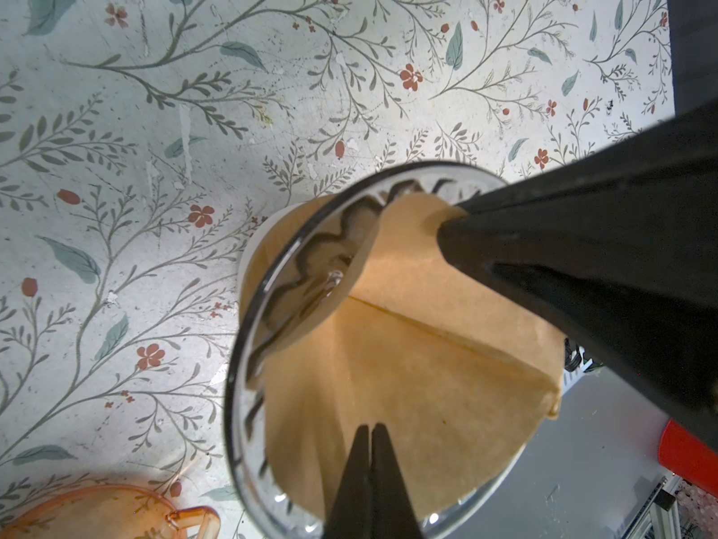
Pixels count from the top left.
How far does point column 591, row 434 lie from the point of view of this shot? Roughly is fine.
42 cm
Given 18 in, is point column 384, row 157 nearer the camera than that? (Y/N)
Y
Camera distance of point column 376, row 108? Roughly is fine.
23 cm
